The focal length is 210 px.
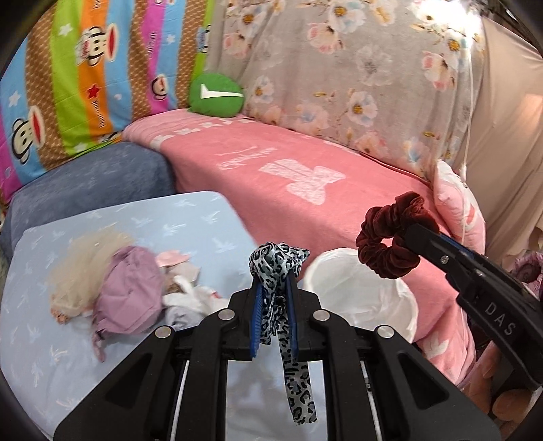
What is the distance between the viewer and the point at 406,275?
408mm

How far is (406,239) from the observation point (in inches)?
5.03

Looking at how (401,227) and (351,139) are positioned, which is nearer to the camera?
(401,227)

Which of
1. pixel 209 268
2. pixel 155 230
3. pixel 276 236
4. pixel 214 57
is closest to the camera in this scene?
pixel 209 268

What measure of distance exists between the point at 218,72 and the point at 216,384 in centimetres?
146.2

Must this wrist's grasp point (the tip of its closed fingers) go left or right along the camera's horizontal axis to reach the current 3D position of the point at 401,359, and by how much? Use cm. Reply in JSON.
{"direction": "right", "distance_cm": 4.4}

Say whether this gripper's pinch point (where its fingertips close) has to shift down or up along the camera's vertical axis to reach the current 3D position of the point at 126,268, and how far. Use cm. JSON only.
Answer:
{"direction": "down", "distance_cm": 3.0}

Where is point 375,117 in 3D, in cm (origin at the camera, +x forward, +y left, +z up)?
(81.8, -47.0, 49.5)

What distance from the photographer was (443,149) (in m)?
0.70

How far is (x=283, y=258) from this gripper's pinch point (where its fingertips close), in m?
0.03

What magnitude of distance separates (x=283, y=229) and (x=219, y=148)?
0.38 metres

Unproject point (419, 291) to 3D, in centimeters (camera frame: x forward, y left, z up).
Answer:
(39.9, -34.7, -16.9)

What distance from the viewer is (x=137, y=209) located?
0.42 m

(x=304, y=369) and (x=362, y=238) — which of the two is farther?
(x=362, y=238)

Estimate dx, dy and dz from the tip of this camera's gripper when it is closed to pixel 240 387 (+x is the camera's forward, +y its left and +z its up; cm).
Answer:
(7.1, 4.5, -17.8)

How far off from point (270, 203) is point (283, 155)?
0.932 feet

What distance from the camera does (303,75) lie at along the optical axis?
2.852 feet

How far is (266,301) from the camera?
104 mm

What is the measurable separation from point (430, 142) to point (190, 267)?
3.498 ft

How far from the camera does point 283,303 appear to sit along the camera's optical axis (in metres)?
0.10

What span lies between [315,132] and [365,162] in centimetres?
33.9

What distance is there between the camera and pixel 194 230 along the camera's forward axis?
0.42 meters

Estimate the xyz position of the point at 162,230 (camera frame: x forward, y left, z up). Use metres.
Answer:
(0.391, 0.238, -0.018)

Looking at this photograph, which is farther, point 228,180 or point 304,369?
point 228,180

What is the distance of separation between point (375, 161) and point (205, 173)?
81.9 centimetres

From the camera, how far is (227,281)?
0.34 m

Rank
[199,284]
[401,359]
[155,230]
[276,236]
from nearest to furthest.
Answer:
1. [401,359]
2. [199,284]
3. [155,230]
4. [276,236]
